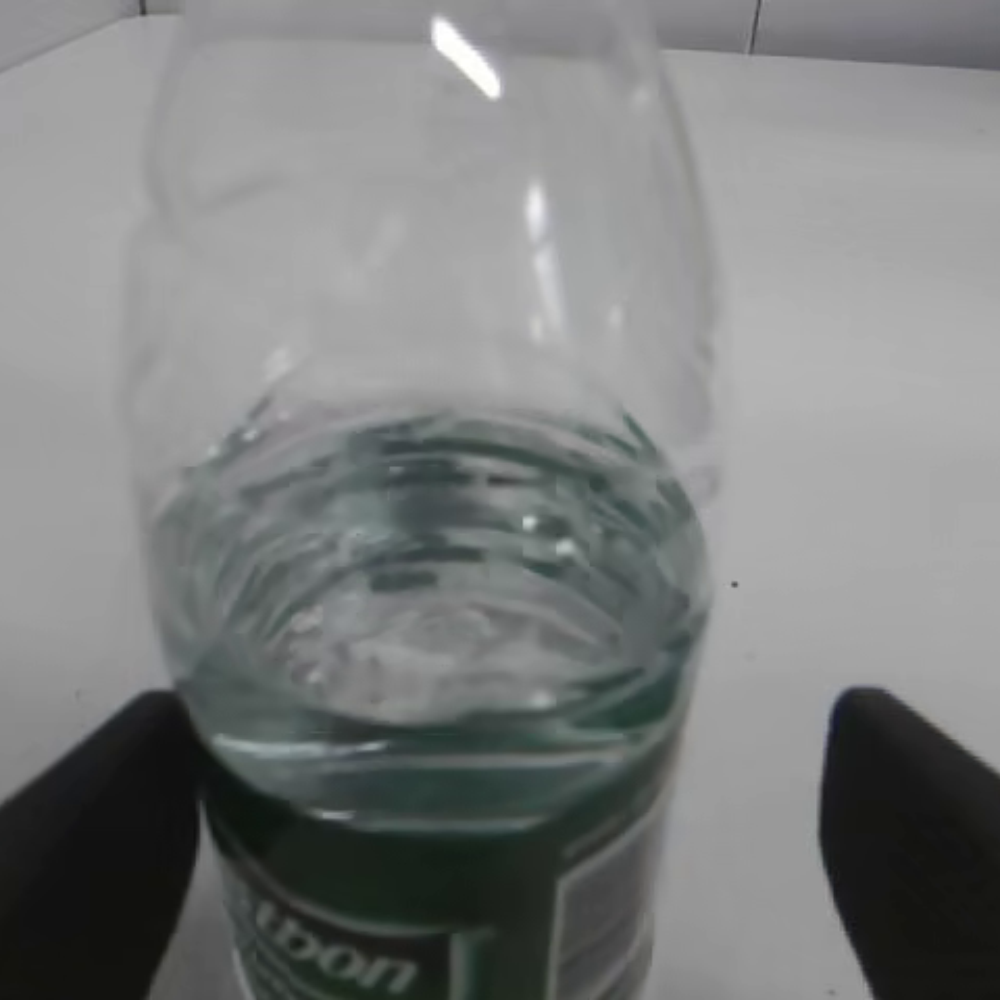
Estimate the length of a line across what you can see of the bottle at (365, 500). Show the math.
Real size: about 14.8 cm
Opposite edges: (138, 500), (709, 500)
Size in the image = 709 - 138 = 571 px
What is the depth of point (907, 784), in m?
0.100
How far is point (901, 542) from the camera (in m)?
0.256
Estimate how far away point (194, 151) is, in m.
0.463
